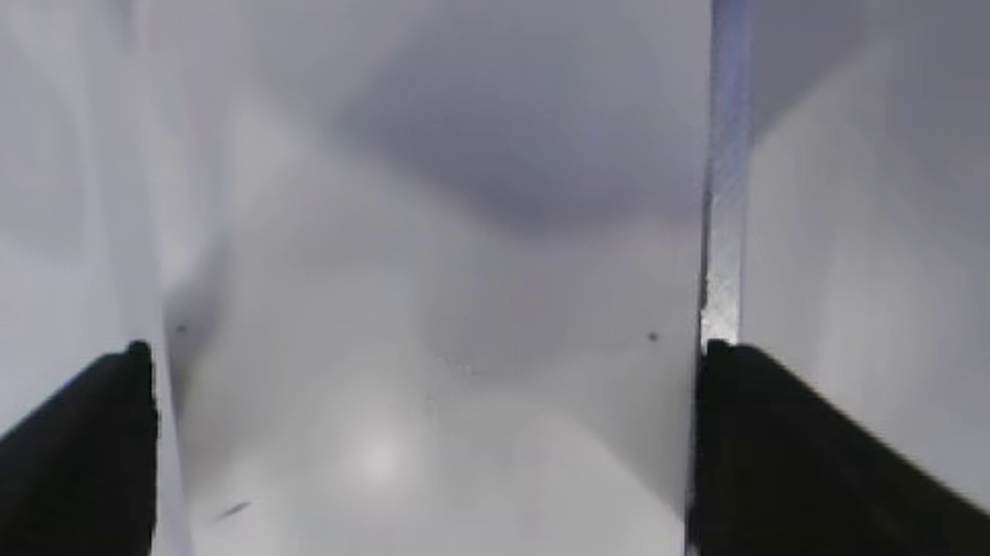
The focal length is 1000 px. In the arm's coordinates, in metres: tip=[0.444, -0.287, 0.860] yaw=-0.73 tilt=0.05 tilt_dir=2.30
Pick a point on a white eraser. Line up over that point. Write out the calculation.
White eraser: pixel (425, 282)
Going straight down, the gripper lands at: (419, 413)
Error right in the image ≈ 0.001 m
Error up in the image ≈ 0.018 m
Image right, in the arm's axes = (cos(yaw), sin(yaw)) = (cos(-0.73), sin(-0.73)) = (0.745, -0.667)
Image up, in the arm's axes = (-sin(yaw), cos(yaw)) = (0.667, 0.745)
Move = error right × image right + error up × image up = 0.001 × (0.745, -0.667) + 0.018 × (0.667, 0.745) = (0.013, 0.013) m
New position = tip + move = (0.444, -0.287) + (0.013, 0.013) = (0.457, -0.274) m
Length of the move = √(0.013² + 0.013²) = 0.018 m
Lined up to begin with (within 0.02 m)? 0.018 < 0.02, so yes
